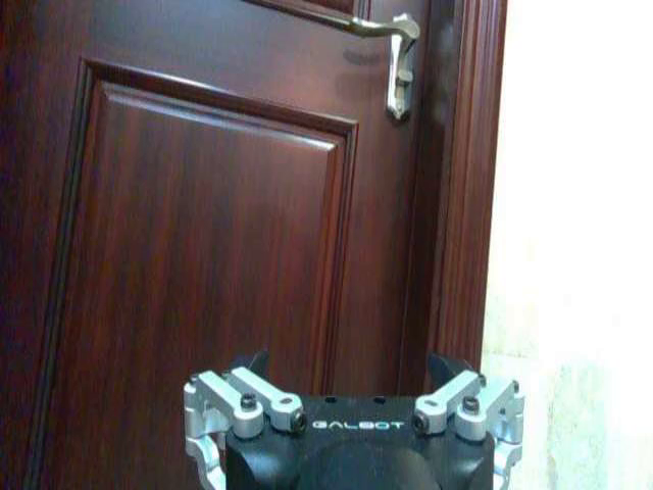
- How far is the spot at pixel (616, 255) away from the spot at pixel (355, 240) (cm)?
- about 42.6 centimeters
- Is the spot at pixel (124, 91) more than 100 centimeters from where the picture was taken? Answer yes or no.
- no
- Give me the range from the camera to the spot at pixel (31, 129). (in cm)
- about 48.5 centimeters
- How far is the spot at pixel (31, 129) from the spot at pixel (485, 333) (cm)?
- about 71.3 centimeters
- How far from the spot at pixel (89, 336) is the spot at pixel (281, 235) (cm)?
- about 31.1 centimeters
- How far does the spot at pixel (89, 336) lie from the point of view of this shot (cm)?
- about 49.7 centimeters
- How far is the spot at pixel (485, 333) from where the picture was taken (cm)?
- about 49.6 centimeters
- What is the depth value of the spot at pixel (616, 255) (cm)?
- about 54.1 centimeters
